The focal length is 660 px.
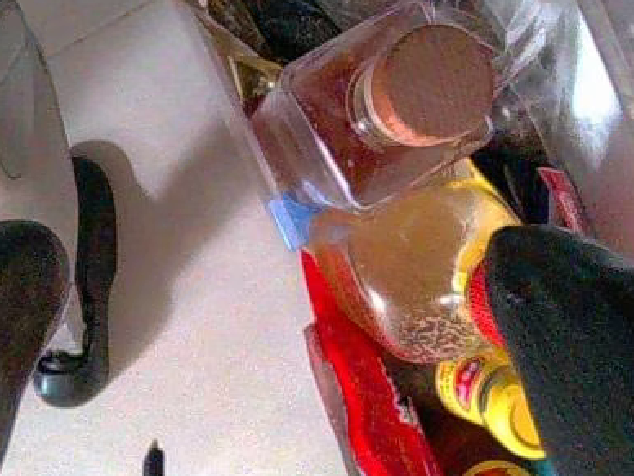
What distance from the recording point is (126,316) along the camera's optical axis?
1.929 ft

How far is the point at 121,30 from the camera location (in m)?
0.583

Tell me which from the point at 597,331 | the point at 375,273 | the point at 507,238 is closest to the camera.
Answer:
the point at 597,331

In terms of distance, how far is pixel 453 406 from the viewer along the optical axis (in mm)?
336

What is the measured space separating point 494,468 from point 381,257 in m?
0.118

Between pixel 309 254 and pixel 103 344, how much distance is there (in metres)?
0.299

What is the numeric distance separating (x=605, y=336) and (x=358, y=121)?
5.83 inches

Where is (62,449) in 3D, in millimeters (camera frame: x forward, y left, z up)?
(579, 226, -186)

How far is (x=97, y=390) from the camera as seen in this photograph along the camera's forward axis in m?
0.580

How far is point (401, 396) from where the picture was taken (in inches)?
13.67

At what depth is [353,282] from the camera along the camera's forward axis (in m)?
0.314

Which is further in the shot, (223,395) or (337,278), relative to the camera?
(223,395)

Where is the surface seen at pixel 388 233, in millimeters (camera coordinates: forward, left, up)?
(298, -31, 3)

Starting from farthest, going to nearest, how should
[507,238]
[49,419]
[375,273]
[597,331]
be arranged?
[49,419], [375,273], [507,238], [597,331]

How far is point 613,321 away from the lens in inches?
2.99

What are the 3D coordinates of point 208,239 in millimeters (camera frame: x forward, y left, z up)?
(596, 100, -1)

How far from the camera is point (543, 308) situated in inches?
3.52

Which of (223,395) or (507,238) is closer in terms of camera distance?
(507,238)

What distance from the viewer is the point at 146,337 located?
58.9cm

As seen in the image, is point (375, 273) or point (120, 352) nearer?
point (375, 273)

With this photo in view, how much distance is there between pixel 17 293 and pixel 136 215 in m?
0.523

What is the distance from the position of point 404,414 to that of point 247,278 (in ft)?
0.929

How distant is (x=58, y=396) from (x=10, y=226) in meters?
0.532
